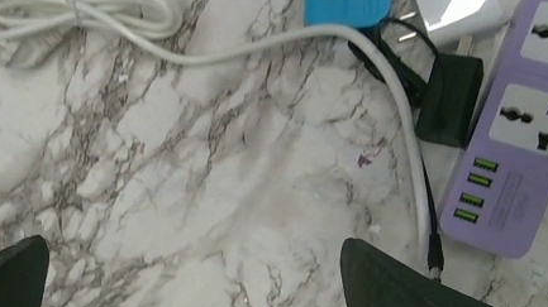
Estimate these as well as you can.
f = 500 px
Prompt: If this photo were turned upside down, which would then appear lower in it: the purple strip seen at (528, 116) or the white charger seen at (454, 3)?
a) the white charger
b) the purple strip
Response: a

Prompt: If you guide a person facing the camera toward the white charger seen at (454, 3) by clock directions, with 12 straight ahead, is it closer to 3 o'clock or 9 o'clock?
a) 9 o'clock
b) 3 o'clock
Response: a

